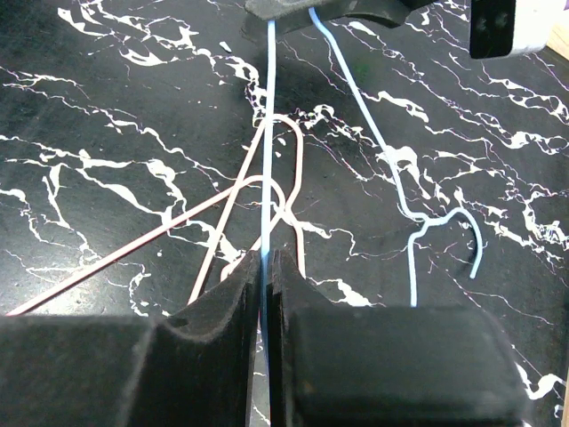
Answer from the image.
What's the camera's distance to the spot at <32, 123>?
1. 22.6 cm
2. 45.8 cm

1

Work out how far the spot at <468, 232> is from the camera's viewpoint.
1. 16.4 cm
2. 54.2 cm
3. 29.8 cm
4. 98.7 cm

3

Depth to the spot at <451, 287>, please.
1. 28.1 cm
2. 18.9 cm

1

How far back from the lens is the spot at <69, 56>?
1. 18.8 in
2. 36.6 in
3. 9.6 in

3

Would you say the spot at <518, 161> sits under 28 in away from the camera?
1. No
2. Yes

2

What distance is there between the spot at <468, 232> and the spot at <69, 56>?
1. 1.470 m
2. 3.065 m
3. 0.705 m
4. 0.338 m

4

